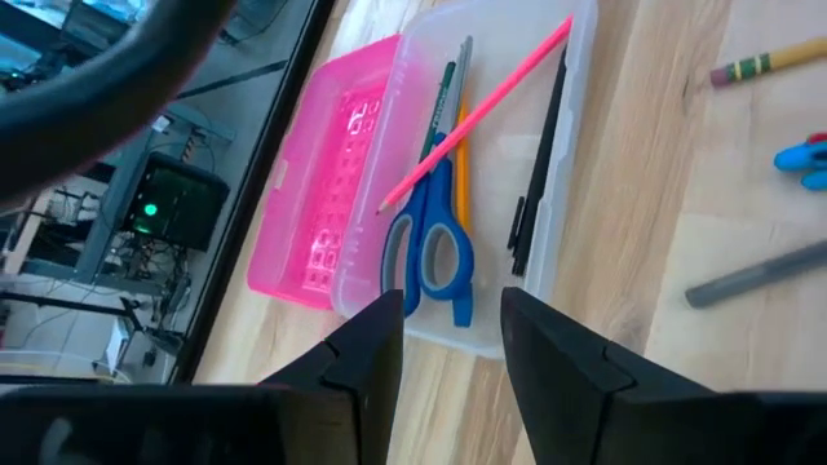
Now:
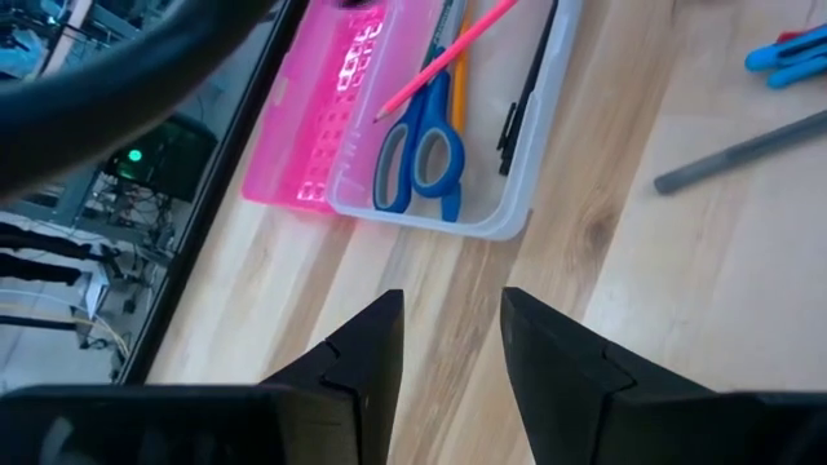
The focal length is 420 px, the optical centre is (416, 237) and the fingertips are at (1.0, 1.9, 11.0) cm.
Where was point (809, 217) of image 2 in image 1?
out of view
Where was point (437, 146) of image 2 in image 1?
[443, 243]
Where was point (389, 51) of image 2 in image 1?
[387, 138]
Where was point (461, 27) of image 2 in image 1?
[461, 111]
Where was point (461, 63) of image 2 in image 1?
[463, 149]
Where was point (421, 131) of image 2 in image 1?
[426, 226]
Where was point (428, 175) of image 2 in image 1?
[436, 274]
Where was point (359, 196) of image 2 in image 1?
[366, 291]
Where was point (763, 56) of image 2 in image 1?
[793, 156]
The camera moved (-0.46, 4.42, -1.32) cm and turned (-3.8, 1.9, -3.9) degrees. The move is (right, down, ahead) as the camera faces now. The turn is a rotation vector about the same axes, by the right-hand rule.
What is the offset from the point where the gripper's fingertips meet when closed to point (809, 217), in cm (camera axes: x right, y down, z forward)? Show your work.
Match in image 1: out of view, so can't triangulate
Depth ≈ 15.6 cm
Right of the camera ≈ 14.8 cm
Down from the camera ≈ -0.7 cm
Offset = (right, down, depth) - fingertips = (14.8, -0.7, 15.6) - (1.0, 1.9, 11.0) = (13.8, -2.6, 4.6) cm
Between the fingers? no
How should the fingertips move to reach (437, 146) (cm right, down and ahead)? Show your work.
Match in image 1: (443, 243)
Lens distortion: small
Without the rotation = (443, 243) rotated by (3.8, -1.9, 3.9) degrees = (430, 217)
Shift in y = 217 - 146 = 71 px
Pixels from centre = 217 - 237 = -20 px
Depth = (focal length · move down - pixels from centre · move ahead) / shift = (420 · 4.42 - (-20) · (-1.32)) / 71 = (1856.4 - 26.4) / 71 = 1830 / 71 = 25.8 cm
Right of the camera = (x - centre x) · depth / focal length = (437 - 416) · 25.8 / 420 = 1.3 cm
Down from the camera = (y - centre y) · depth / focal length = (146 - 237) · 25.8 / 420 = -5.6 cm
Offset = (right, down, depth) - fingertips = (1.3, -5.6, 25.8) - (1.0, 1.9, 11.0) = (0.3, -7.5, 14.8) cm
Between the fingers? no
